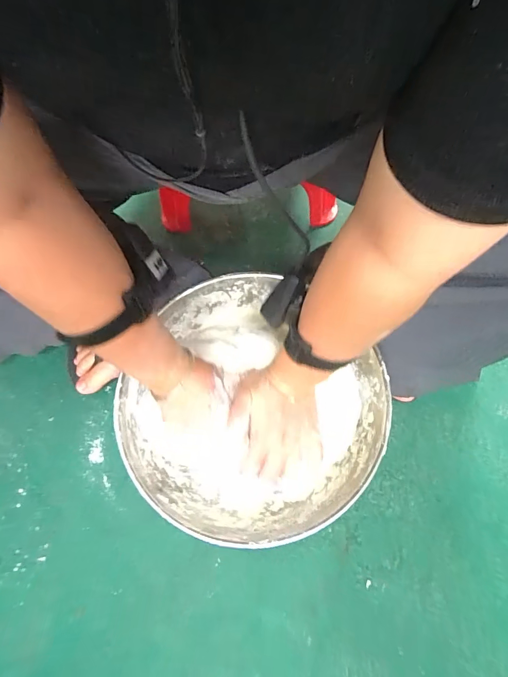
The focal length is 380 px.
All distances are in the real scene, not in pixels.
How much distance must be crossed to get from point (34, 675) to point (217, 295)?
469 mm

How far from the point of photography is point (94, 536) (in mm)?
457

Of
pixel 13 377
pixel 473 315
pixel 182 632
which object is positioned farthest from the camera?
pixel 13 377

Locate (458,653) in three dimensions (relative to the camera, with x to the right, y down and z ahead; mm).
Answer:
(218, 335, 400)

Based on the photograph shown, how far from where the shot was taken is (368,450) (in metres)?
0.425

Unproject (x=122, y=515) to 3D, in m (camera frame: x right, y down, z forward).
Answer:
(-0.163, 0.220, 0.466)

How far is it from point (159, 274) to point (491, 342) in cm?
34.8

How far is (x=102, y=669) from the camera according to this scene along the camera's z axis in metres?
0.397

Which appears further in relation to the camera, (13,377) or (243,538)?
(13,377)

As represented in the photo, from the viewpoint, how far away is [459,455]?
1.552 feet

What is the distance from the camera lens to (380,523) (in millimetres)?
450

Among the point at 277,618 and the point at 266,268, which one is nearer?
the point at 277,618

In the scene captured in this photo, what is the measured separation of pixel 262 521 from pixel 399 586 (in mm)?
170

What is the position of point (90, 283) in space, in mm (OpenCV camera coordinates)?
(-118, -40, 272)

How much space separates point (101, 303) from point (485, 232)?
0.251 meters

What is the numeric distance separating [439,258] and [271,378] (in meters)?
0.230

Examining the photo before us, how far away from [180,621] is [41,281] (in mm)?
393

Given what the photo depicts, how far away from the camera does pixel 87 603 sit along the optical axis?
0.427 m

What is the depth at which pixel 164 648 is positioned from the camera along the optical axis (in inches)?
15.82

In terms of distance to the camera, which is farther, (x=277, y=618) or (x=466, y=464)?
(x=466, y=464)

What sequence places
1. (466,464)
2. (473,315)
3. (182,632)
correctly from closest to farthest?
(473,315), (182,632), (466,464)

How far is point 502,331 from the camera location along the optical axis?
0.371m

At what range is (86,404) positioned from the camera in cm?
51.7
